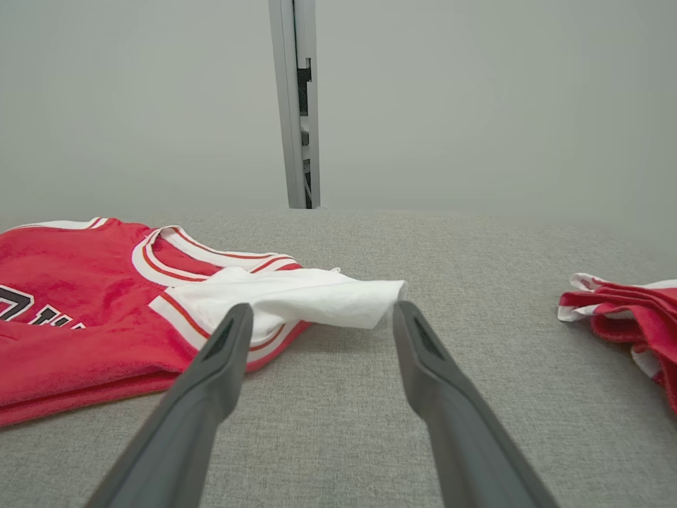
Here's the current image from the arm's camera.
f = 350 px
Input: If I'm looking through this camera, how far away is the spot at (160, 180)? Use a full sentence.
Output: From the viewpoint of this photo, the spot at (160, 180) is 67.1 cm away.
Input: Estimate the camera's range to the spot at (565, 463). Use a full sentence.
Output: From the look of it, the spot at (565, 463) is 17.0 cm from the camera.
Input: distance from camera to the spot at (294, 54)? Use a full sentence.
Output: The image puts the spot at (294, 54) at a depth of 57.5 cm.
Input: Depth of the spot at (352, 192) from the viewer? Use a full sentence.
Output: The spot at (352, 192) is at a depth of 69.4 cm.
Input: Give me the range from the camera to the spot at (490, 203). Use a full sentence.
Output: The camera depth at the spot at (490, 203) is 69.2 cm.
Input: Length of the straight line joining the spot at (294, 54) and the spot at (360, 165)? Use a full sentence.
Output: A string stretched from the spot at (294, 54) to the spot at (360, 165) would measure 22.0 cm.
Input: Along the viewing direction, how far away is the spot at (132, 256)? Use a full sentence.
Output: The camera is separated from the spot at (132, 256) by 28.3 cm.
